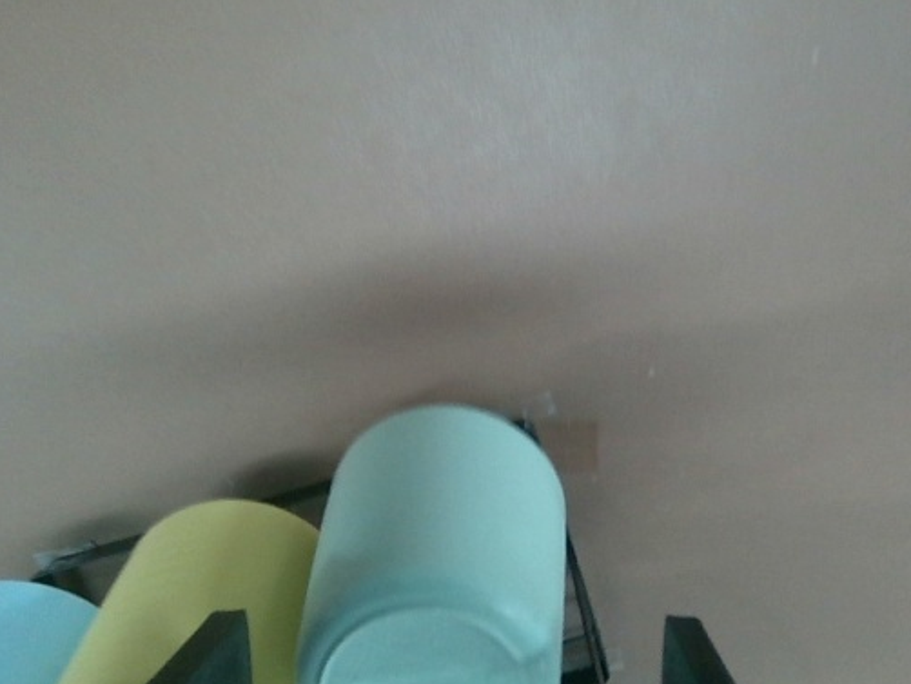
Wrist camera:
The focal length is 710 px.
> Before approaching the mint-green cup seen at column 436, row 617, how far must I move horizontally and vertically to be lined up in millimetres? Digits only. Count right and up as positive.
[-5, 8]
